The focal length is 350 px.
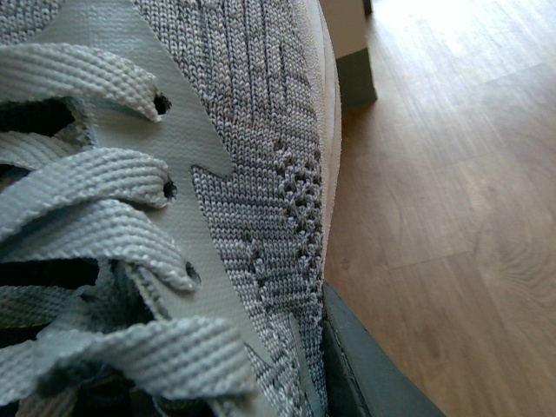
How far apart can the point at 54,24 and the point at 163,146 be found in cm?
3.1

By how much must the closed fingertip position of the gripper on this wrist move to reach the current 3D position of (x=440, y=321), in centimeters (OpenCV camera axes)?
(20.4, 11.9, 34.7)

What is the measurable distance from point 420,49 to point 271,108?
2.346 ft

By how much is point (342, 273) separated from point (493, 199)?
0.785 feet

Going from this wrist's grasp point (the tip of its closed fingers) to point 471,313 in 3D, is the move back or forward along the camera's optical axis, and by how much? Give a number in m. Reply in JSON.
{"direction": "forward", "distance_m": 0.340}

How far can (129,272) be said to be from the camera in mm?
57

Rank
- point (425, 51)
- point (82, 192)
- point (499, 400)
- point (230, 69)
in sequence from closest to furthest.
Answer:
point (82, 192) → point (230, 69) → point (499, 400) → point (425, 51)

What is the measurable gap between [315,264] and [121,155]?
0.164 feet

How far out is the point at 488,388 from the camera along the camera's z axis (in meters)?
0.395

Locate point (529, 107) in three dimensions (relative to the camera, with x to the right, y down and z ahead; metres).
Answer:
(0.393, -0.165, 0.535)

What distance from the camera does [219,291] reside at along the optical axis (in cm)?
6.6

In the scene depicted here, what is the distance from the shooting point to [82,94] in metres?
0.061

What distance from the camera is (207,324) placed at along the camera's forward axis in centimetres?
5.6

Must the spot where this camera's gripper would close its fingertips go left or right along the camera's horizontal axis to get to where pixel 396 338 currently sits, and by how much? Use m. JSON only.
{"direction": "right", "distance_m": 0.146}

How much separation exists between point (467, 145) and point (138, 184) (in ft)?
1.930

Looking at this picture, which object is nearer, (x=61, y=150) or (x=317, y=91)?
(x=61, y=150)

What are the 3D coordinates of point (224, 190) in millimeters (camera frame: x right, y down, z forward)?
(-11, -5, 72)

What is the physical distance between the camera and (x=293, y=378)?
67mm

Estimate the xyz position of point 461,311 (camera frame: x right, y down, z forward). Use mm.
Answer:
(238, 128, 445)

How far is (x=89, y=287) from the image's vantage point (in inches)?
2.47

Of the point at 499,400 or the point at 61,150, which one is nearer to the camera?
the point at 61,150

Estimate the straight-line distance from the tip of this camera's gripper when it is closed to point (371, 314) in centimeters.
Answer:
40.6

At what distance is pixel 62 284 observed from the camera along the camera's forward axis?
0.231 ft

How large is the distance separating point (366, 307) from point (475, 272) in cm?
15.2

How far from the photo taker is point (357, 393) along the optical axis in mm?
62

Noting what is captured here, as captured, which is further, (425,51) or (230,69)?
(425,51)

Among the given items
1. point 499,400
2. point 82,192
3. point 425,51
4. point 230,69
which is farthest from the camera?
point 425,51
